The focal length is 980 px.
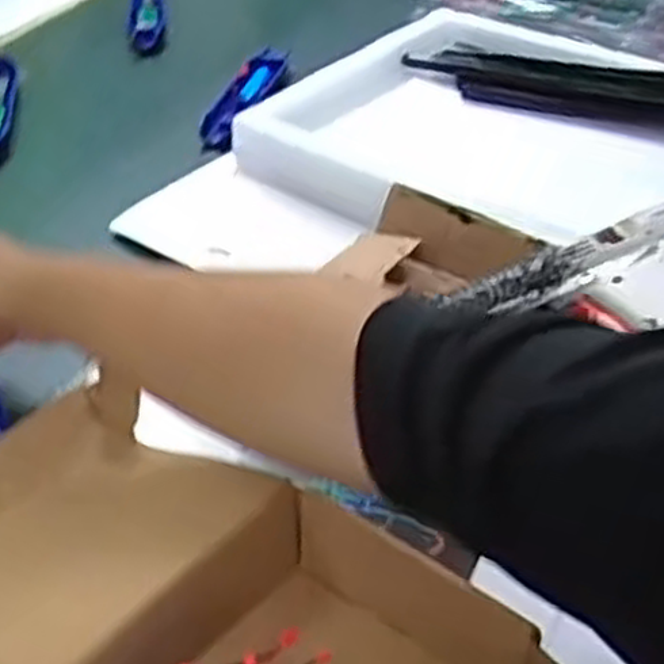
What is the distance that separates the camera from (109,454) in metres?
0.528

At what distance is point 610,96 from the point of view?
0.779m

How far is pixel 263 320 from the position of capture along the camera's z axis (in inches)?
16.44

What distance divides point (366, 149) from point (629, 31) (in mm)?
257

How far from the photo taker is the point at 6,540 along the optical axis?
0.474m

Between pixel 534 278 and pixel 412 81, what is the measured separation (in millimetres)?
321

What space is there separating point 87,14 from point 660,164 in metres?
0.600

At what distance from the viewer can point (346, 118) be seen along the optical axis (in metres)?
0.794

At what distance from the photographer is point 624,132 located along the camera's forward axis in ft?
2.527

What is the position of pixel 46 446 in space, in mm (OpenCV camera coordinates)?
(-155, 62, 520)

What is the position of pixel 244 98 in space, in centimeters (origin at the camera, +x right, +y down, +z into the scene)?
(-7.9, -20.4, 88.1)

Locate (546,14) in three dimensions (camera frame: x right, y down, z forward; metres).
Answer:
(0.183, -0.273, 0.899)

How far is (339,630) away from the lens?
1.465ft

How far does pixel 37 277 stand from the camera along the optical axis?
19.17 inches

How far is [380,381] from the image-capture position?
1.203 ft

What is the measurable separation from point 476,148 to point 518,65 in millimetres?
75

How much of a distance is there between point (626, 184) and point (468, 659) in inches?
17.82

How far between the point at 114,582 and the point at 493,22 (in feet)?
2.020
